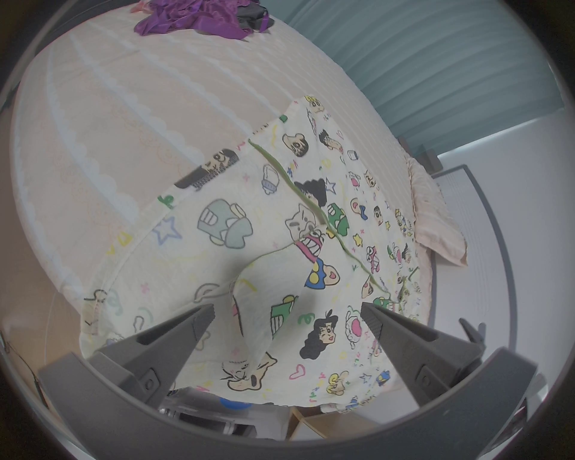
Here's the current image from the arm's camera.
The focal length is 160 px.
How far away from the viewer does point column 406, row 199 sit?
52.8 cm

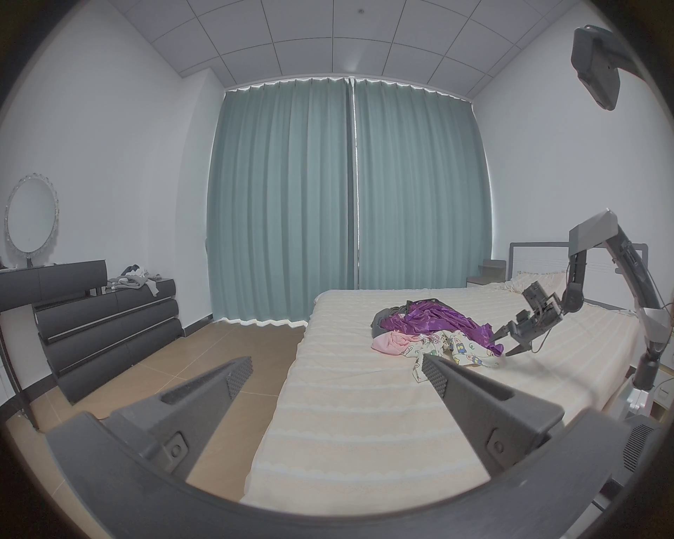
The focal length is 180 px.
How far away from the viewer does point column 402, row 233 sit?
175.6 cm

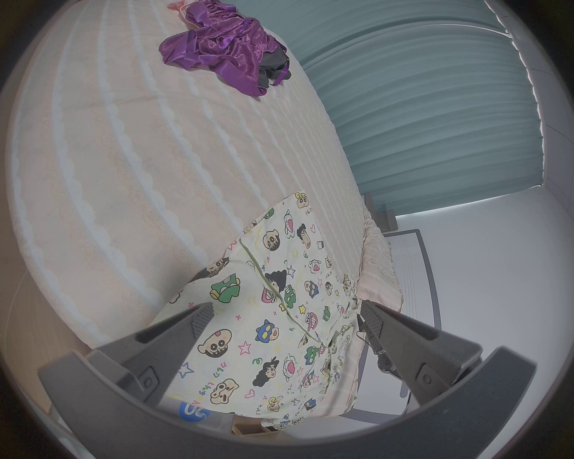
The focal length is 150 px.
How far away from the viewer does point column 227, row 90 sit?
25.2 cm

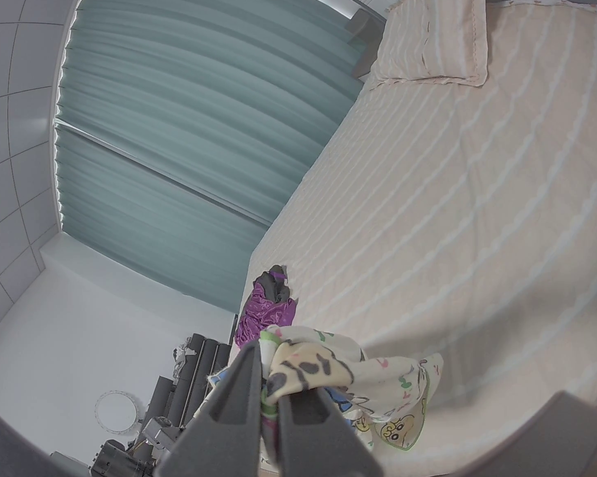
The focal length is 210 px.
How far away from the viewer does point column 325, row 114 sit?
141.9 cm

